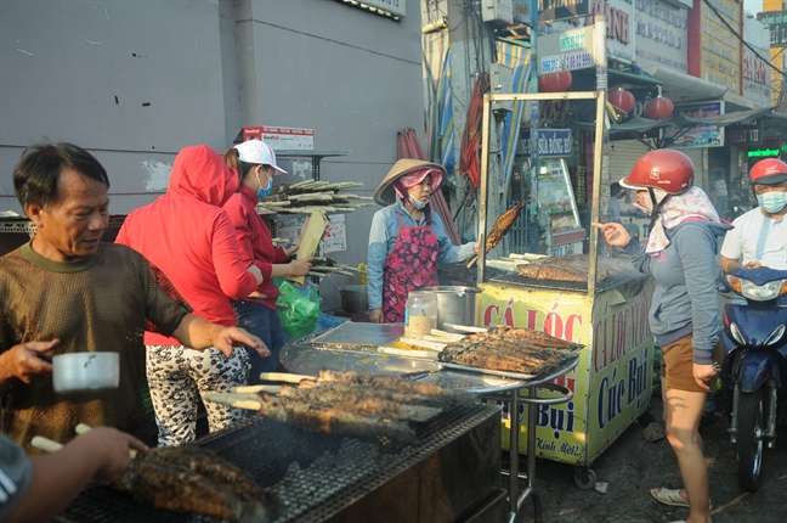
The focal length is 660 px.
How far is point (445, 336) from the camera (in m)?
3.62
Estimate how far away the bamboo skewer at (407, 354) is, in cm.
349.3
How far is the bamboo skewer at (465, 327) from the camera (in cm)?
383.4
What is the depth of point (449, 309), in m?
3.95
